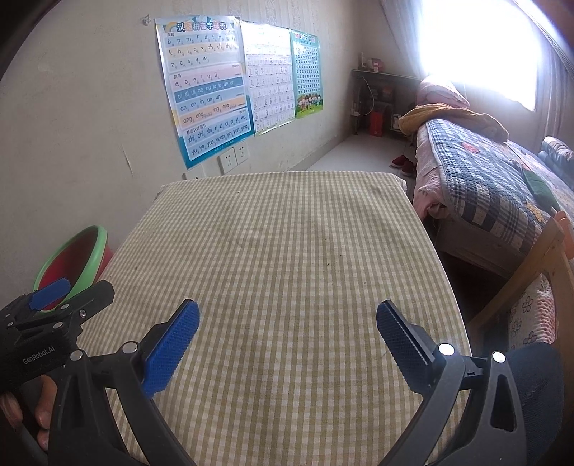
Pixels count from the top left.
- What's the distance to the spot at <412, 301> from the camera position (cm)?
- 21.8 centimetres
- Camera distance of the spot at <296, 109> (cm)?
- 114.7 centimetres
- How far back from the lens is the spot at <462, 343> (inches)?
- 6.5 inches
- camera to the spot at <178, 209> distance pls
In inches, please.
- 15.7 inches
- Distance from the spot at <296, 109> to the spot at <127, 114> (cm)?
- 97.8 centimetres
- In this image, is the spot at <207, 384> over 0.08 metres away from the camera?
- yes
